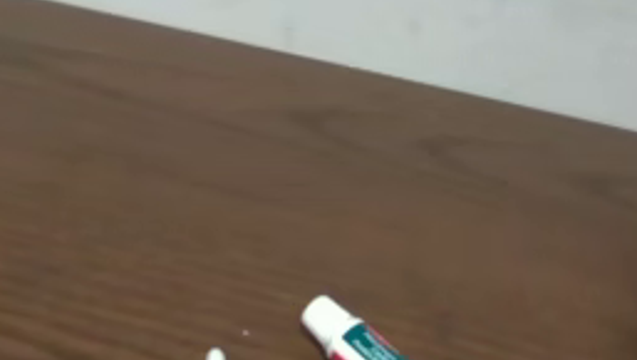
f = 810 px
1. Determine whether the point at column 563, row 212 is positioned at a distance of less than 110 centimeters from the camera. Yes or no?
Yes.
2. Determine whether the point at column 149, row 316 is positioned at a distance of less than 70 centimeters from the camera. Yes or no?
Yes.
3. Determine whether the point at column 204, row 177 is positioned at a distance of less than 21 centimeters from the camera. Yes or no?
No.
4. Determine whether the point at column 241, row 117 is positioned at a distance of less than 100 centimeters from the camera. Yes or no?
Yes.
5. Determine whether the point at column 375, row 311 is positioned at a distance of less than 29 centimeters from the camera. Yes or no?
No.
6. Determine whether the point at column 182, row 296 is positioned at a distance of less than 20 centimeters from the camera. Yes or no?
No.
